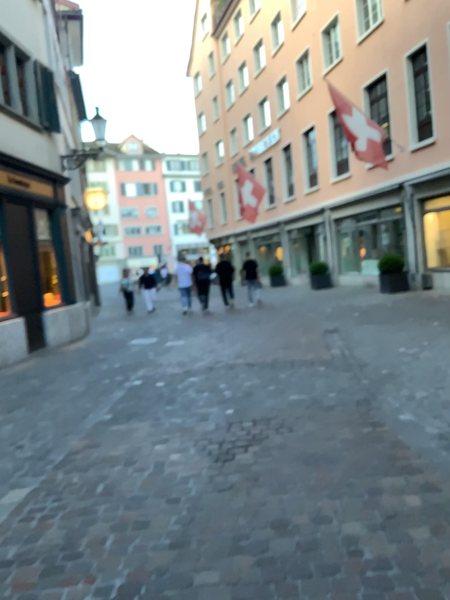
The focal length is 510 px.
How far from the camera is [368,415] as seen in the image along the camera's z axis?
399 cm

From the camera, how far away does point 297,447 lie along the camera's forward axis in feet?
11.3

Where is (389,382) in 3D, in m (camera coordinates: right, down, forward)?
(1.54, 0.83, 4.71)

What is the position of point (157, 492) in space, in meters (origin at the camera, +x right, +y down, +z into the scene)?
(-0.39, 1.16, 2.94)

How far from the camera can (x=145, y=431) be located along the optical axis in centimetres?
409

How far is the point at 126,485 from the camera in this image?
3.09 metres

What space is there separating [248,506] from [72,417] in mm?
2594

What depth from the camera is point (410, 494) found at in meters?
2.66

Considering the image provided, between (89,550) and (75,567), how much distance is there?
13 centimetres

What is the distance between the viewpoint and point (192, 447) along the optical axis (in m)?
3.61

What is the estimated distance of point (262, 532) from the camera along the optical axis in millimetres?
2387

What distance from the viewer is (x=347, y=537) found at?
2289 mm

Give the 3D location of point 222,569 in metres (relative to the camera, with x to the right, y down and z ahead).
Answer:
(-0.01, 1.16, 2.13)

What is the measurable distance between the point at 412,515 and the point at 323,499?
1.46ft

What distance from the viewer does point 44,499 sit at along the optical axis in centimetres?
304
